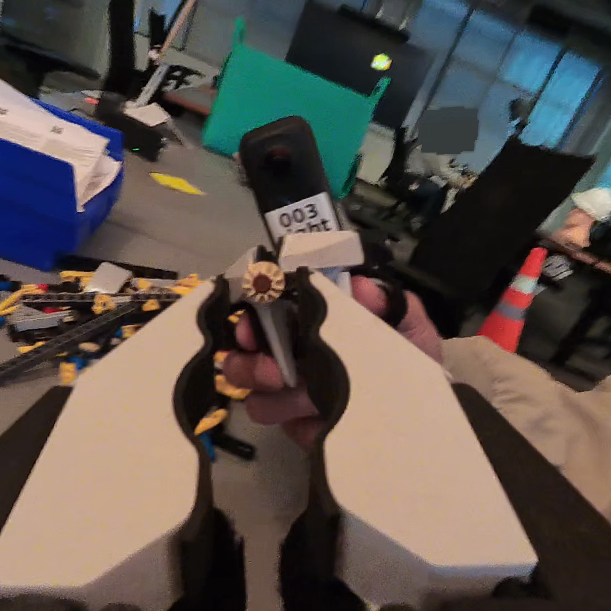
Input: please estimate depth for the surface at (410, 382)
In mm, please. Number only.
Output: 96
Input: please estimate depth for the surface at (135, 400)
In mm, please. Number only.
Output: 89
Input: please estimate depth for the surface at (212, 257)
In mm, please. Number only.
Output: 665
